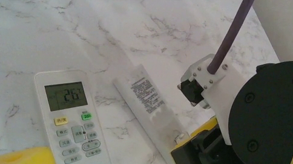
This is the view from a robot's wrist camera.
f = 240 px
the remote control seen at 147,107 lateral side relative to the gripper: Left.
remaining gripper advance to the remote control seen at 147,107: 7.0 inches.
